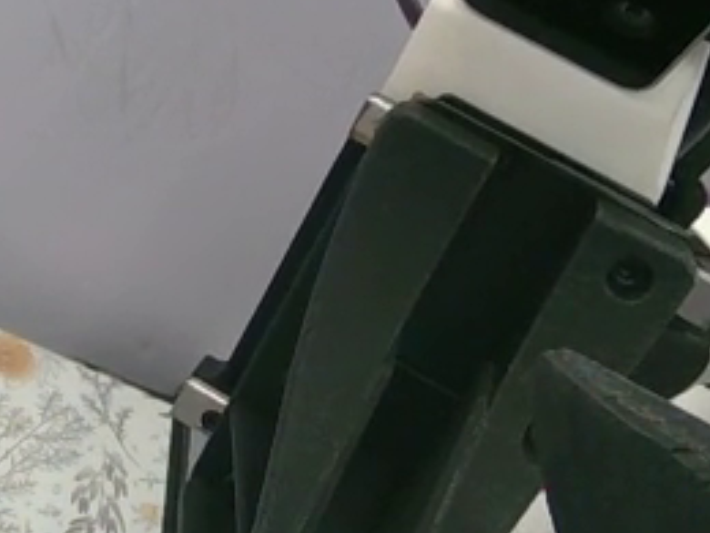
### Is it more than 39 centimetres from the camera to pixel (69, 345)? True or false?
True.

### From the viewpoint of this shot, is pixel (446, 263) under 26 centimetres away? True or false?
True.

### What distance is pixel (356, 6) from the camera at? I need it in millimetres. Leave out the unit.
643

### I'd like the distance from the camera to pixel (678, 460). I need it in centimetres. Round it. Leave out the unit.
11

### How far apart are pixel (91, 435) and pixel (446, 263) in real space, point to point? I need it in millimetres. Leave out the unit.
526

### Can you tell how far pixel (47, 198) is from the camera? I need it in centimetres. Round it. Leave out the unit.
69

